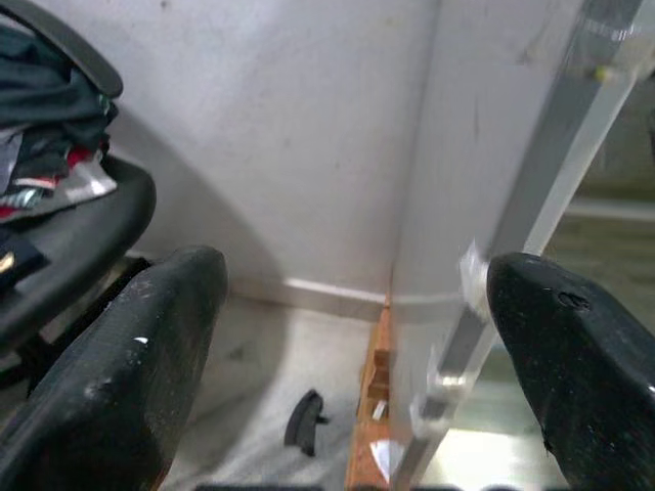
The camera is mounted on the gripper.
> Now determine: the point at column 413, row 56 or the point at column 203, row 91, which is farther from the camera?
the point at column 203, row 91
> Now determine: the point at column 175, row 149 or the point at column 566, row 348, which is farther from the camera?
the point at column 175, row 149
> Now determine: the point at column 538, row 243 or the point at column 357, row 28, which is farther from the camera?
the point at column 357, row 28
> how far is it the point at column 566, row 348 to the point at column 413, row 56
approx. 59.9 cm
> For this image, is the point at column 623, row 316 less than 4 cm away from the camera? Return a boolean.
false
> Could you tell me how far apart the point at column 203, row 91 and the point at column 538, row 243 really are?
approx. 63.1 cm
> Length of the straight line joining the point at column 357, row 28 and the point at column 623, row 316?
approx. 60.5 cm
